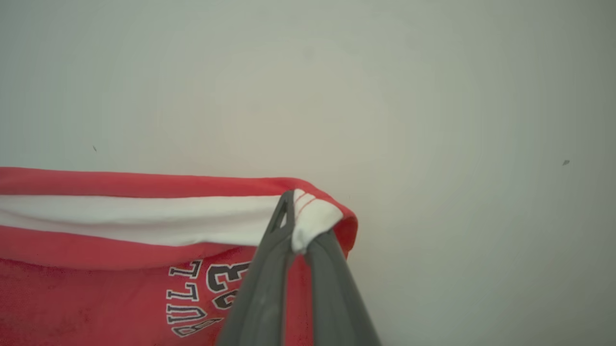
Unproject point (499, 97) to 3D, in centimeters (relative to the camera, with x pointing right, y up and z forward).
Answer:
(19.0, 9.2, 22.4)

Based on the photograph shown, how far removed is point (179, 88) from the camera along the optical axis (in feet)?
0.927

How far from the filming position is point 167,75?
28.0 cm

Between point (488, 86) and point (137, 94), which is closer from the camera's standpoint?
point (488, 86)

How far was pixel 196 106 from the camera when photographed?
0.285 m

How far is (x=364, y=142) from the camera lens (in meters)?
0.261

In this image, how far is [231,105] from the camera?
276mm

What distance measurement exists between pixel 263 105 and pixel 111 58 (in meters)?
0.209

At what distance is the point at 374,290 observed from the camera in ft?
1.030

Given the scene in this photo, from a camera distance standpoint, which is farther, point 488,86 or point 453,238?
point 453,238

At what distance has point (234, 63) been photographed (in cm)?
26.1

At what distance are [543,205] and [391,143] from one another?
179mm

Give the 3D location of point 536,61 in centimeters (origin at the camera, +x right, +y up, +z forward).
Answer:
(21.7, 12.3, 20.9)

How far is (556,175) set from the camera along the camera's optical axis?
234 millimetres

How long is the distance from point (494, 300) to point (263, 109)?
369 mm

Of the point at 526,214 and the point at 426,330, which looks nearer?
the point at 526,214

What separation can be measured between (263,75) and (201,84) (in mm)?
78

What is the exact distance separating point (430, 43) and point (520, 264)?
26.9cm

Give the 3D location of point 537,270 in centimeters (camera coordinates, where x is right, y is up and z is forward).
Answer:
(27.3, -9.4, 26.6)

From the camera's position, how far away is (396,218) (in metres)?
0.280

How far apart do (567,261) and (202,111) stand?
46.6 centimetres
